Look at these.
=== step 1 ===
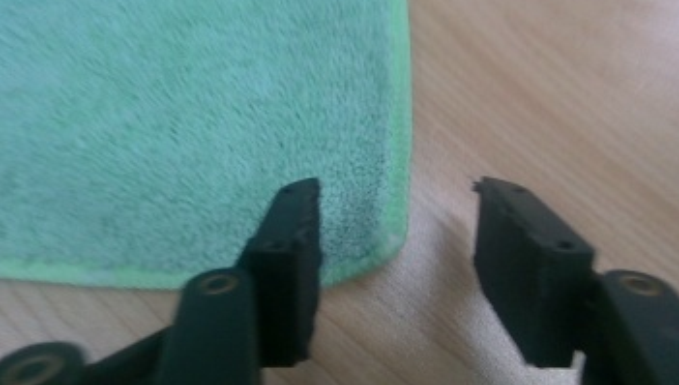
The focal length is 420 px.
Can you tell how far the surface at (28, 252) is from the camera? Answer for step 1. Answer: about 11.8 centimeters
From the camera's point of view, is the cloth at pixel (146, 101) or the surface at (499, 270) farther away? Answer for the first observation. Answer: the cloth at pixel (146, 101)
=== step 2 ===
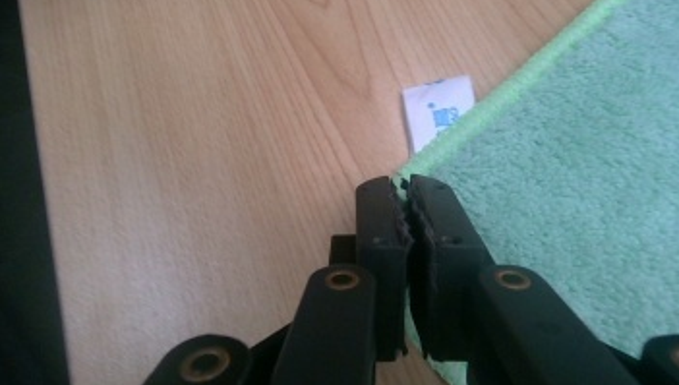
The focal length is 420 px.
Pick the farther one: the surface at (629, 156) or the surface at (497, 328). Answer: the surface at (629, 156)
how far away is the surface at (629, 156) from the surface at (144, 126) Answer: about 13.6 centimeters
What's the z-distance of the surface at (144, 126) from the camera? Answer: about 13.4 centimeters
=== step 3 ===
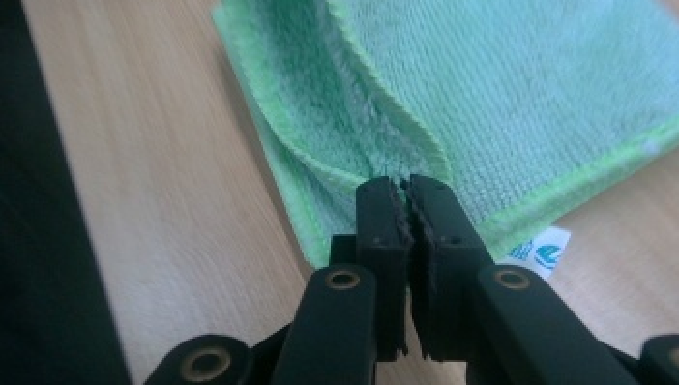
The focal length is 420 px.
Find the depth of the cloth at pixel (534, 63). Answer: about 12.0 centimeters
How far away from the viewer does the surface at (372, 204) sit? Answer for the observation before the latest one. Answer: about 8.8 centimeters
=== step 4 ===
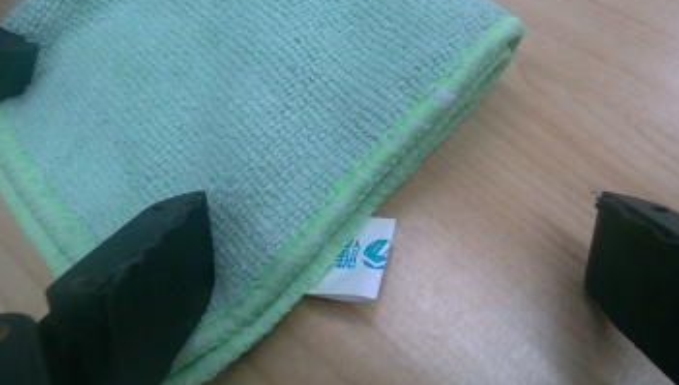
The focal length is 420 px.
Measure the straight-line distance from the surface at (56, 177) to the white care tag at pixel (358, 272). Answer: about 7.4 centimeters
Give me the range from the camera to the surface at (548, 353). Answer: about 8.9 centimeters
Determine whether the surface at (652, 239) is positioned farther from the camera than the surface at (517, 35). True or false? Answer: false
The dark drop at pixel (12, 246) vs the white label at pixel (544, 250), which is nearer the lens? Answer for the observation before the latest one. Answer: the white label
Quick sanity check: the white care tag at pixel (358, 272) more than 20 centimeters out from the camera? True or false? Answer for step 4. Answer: false
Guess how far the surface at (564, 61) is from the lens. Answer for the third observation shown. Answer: about 11.8 centimeters
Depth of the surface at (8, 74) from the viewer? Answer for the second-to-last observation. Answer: about 18.2 centimeters
